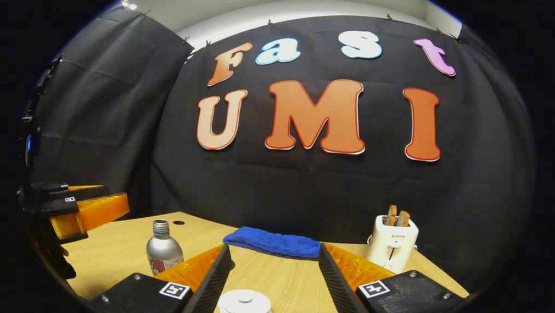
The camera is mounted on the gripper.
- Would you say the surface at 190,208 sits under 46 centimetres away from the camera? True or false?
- false
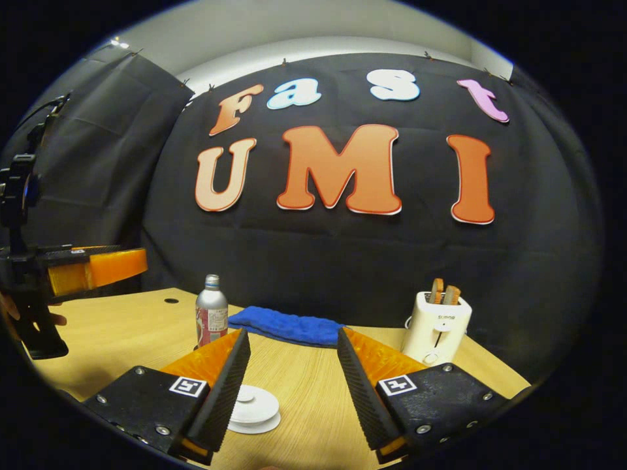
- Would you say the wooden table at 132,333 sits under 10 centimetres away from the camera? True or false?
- false
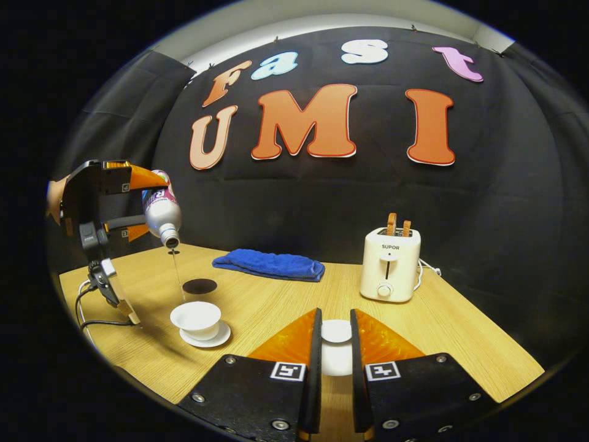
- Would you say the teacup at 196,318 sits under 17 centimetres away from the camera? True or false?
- false
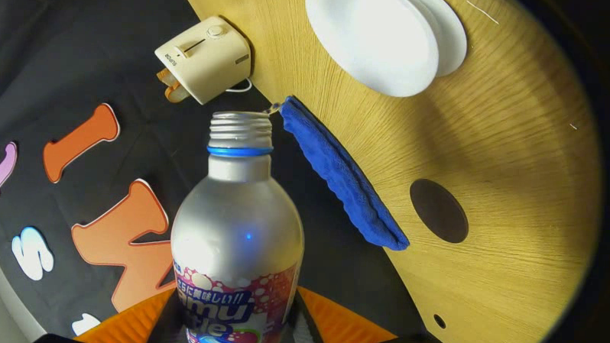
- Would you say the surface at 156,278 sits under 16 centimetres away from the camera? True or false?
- false
